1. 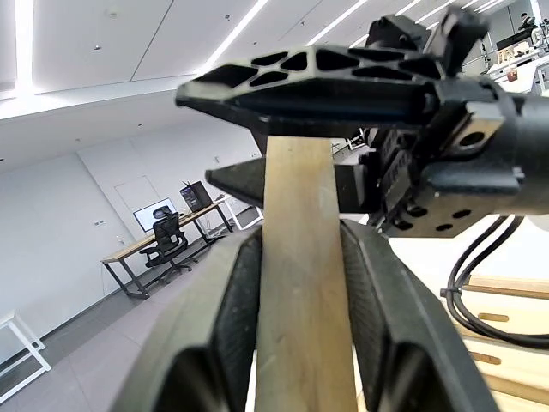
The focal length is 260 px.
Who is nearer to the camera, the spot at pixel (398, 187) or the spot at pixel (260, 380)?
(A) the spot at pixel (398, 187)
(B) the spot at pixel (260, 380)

(B)

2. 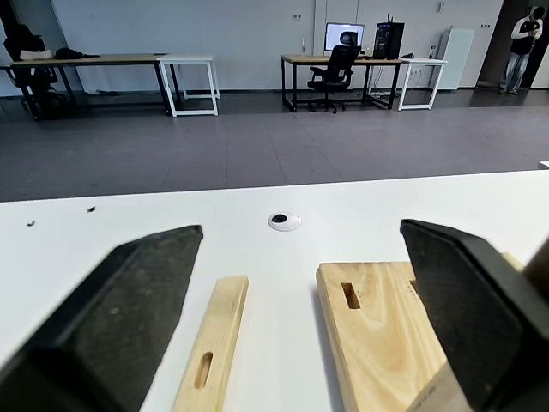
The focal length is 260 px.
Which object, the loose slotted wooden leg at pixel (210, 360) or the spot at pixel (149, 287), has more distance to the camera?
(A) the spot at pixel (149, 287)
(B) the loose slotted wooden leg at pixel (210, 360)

(B)

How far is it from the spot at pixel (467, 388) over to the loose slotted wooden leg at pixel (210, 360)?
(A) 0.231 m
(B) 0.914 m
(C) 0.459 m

(A)

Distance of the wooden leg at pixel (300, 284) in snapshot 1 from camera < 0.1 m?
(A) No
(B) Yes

(B)

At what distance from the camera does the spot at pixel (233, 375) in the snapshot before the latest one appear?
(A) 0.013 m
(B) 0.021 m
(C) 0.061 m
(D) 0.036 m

(C)

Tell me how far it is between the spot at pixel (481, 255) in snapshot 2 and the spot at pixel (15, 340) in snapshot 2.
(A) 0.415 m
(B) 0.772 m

(A)

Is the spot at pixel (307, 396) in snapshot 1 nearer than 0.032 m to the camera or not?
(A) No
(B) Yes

(A)

